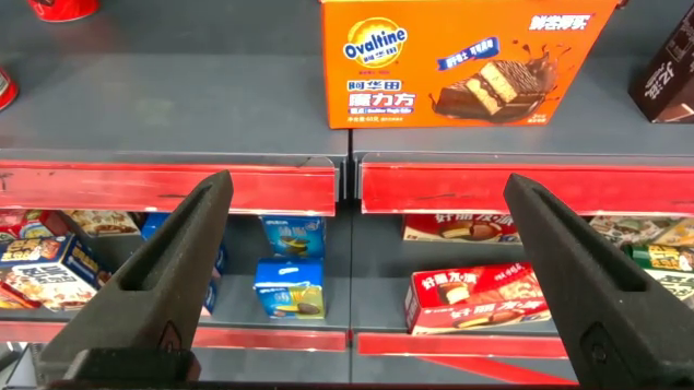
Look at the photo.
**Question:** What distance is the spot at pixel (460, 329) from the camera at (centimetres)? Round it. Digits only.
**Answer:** 55

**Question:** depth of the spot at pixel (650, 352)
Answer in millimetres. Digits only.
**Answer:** 64

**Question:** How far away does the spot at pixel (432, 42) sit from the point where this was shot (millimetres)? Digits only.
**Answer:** 223

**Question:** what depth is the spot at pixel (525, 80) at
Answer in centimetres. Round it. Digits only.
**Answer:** 24

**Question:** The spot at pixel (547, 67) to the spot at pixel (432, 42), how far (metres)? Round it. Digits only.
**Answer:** 0.08

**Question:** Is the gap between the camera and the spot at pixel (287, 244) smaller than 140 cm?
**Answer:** yes

